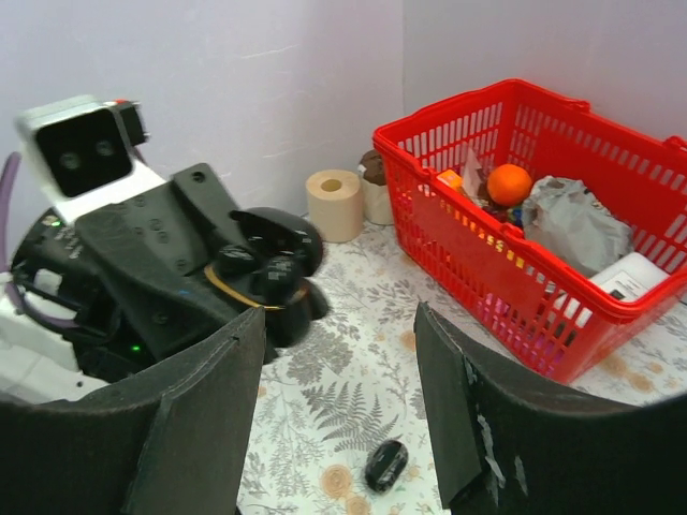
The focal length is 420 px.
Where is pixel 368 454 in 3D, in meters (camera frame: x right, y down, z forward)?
(0.033, 0.253, 0.553)

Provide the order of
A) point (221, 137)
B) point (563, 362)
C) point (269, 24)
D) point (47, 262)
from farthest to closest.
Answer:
point (221, 137)
point (269, 24)
point (563, 362)
point (47, 262)

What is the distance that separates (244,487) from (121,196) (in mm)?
448

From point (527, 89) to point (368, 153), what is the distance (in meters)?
0.305

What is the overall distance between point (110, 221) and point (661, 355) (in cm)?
72.8

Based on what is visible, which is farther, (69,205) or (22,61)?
(22,61)

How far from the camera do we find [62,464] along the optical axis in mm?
48

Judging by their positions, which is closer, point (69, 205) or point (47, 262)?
point (69, 205)

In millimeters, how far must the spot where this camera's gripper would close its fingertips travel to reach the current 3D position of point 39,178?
180

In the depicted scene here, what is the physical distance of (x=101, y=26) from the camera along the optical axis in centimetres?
56.4

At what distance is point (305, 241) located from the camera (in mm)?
162

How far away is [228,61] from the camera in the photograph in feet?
2.259

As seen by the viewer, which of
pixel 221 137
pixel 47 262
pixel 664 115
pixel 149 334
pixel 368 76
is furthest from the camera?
pixel 368 76

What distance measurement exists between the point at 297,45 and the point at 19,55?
16.26 inches

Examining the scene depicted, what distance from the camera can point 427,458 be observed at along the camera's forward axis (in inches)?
21.35

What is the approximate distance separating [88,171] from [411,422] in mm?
502

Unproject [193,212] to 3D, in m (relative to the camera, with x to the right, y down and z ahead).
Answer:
(-0.081, -0.027, 0.228)

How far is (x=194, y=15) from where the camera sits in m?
0.623

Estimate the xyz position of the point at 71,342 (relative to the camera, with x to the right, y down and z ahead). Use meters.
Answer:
(-0.203, 0.060, 0.311)

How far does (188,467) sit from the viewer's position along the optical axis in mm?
76

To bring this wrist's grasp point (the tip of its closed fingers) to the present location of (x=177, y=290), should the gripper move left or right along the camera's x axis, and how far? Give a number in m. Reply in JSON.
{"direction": "left", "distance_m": 0.071}

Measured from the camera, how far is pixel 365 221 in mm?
881

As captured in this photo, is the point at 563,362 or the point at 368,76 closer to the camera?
the point at 563,362

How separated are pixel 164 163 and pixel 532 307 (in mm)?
615

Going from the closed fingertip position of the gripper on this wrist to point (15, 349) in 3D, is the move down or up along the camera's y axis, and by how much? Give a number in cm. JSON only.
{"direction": "down", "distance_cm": 6.7}

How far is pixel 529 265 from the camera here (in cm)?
48.5

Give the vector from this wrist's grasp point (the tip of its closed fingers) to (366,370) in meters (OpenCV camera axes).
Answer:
(0.036, 0.145, 0.490)
